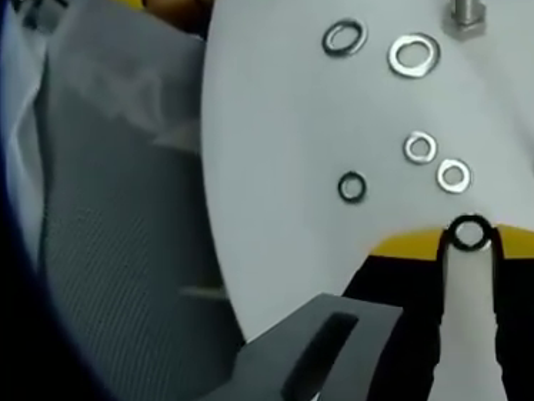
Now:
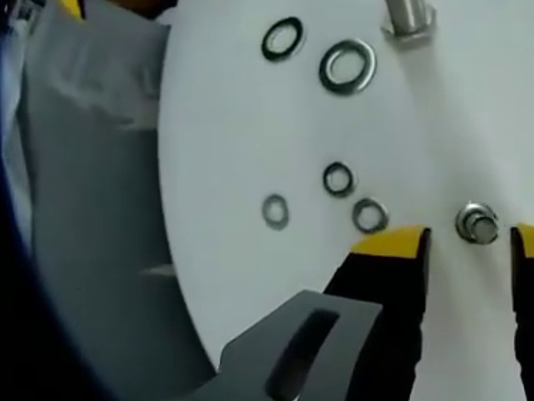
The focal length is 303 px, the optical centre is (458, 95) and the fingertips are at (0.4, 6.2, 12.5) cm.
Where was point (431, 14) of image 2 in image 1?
[482, 10]
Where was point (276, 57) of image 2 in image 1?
[337, 54]
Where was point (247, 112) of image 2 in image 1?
[312, 102]
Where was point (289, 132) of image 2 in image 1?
[361, 114]
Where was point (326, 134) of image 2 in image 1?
[400, 112]
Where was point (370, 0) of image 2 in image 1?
[423, 2]
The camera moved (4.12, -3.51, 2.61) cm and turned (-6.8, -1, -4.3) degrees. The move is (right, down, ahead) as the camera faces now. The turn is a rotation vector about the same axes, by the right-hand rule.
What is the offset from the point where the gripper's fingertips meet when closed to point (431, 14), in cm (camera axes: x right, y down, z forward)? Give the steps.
In image 1: (482, 10)
Lens distortion: small
With the camera's turn undone = (482, 10) rotated by (6.8, 1, 4.3) degrees = (496, -28)
Disparity in x = 496 - 431 = 65 px
Pixels from centre = 496 - 458 = 38 px
Depth = (focal length * move right - pixels from centre * move ahead) / disparity = (303 * 4.12 - 38 * 2.61) / 65 = (1248.36 - 99.18) / 65 = 1149.18 / 65 = 17.7 cm
Right of the camera = (x - centre x) * depth / focal length = (431 - 458) * 17.7 / 303 = -1.6 cm
Down from the camera = (y - centre y) * depth / focal length = (14 - 95) * 17.7 / 303 = -4.7 cm
Offset = (right, down, depth) - fingertips = (-1.6, -4.7, 17.7) - (0.4, 6.2, 12.5) = (-2.0, -10.9, 5.2) cm
Would closing now pinch that exact spot? no
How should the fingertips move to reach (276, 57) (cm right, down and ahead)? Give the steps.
In image 1: (337, 54)
Lens distortion: too large to triangulate
Depth ≈ 17.4 cm
Right of the camera ≈ -12.1 cm
Down from the camera ≈ -2.5 cm
Offset = (right, down, depth) - fingertips = (-12.1, -2.5, 17.4) - (0.4, 6.2, 12.5) = (-12.5, -8.7, 4.9) cm
Would closing now pinch that exact spot? no
